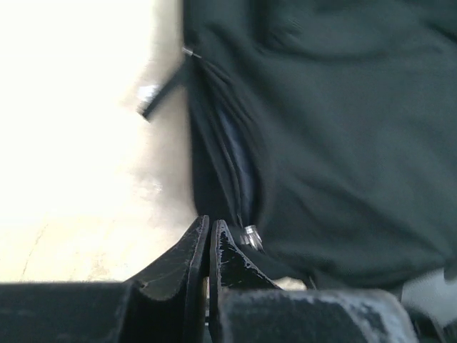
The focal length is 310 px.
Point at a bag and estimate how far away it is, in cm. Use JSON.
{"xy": [355, 96], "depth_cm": 22.5}
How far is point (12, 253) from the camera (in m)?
0.219
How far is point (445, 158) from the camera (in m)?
0.262
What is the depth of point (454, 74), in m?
0.248
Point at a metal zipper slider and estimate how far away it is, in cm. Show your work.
Pixel: (250, 239)
Edges: (249, 225), (253, 248)
Apparent size = sqrt((253 - 249)^2 + (248 - 225)^2) = 23 px
Actual size ≈ 1.7 cm
Distance from the camera = focal length * actual size / apparent size = 310 * 1.7 / 23 = 22.9 cm
